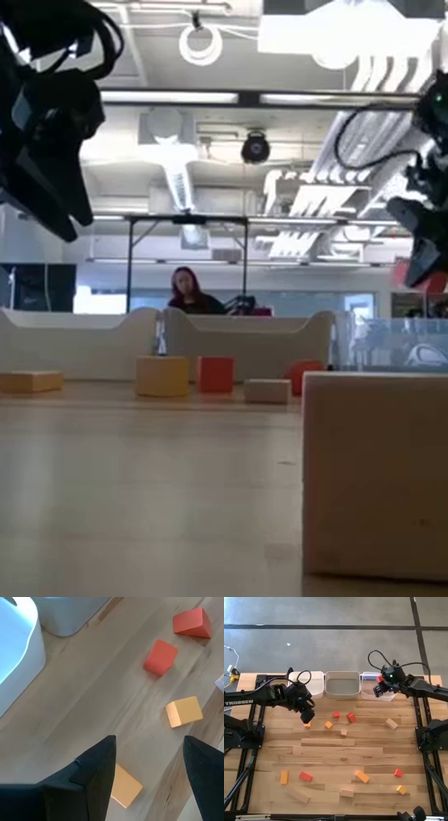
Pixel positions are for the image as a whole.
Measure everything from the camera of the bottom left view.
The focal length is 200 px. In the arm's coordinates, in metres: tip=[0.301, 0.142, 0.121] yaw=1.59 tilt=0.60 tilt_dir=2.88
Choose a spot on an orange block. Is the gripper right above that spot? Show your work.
Orange block: pixel (123, 785)
Spot straight below the gripper: (122, 752)
Offset right in the picture ≈ 0.000 m
Offset up in the picture ≈ -0.036 m
Picture right, in the arm's axes = (cos(yaw), sin(yaw)) = (cos(1.59), sin(1.59)) = (-0.019, 1.000)
Picture up, in the arm's axes = (-sin(yaw), cos(yaw)) = (-1.000, -0.019)
Move = offset right × picture right + offset up × picture up = 0.000 × (-0.019, 1.000) + (-0.036) × (-1.000, -0.019) = (0.036, 0.001) m
Target = tip + move = (0.301, 0.142) + (0.036, 0.001) = (0.337, 0.143) m
Distance to move = √(0.036² + 0.001²) = 0.036 m
Lined up (within 0.02 m)? 0.036 ≥ 0.02, so no
